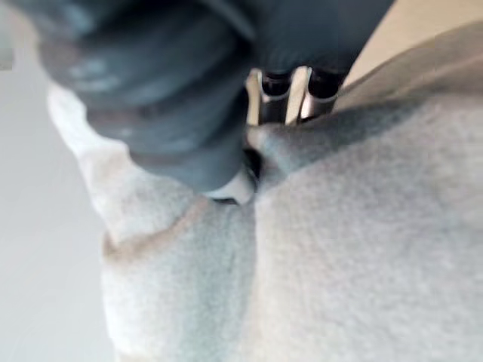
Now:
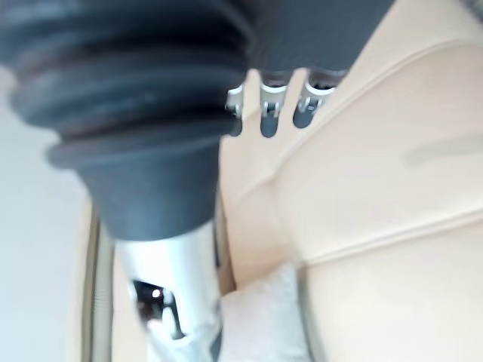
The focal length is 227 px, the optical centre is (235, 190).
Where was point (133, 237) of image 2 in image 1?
moved
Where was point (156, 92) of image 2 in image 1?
on the gripper
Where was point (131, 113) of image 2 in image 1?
on the gripper
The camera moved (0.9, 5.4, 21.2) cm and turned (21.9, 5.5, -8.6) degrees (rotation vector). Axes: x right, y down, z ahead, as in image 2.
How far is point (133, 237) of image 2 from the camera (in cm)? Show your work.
Match in image 1: it moved, so can't triangulate
Estimated depth: about 7.3 cm
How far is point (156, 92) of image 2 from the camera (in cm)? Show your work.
Match in image 1: it moves with the camera, so can't triangulate
Estimated depth: about 5.2 cm
